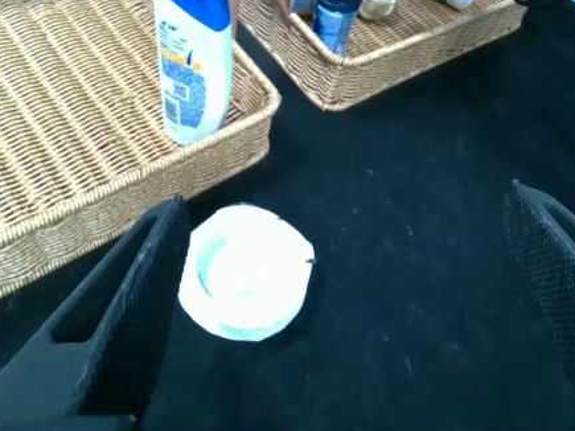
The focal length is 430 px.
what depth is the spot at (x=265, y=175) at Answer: approximately 41.0cm
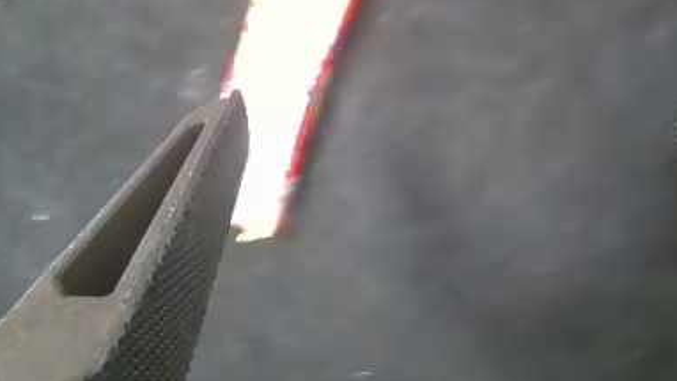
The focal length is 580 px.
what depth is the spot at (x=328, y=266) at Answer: approximately 22.5cm
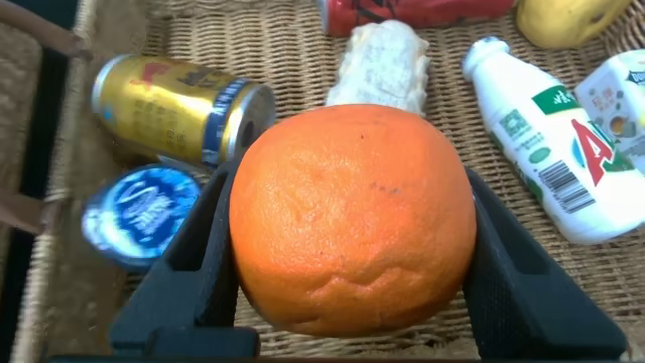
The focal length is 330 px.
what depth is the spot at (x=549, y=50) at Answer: approximately 27.0cm
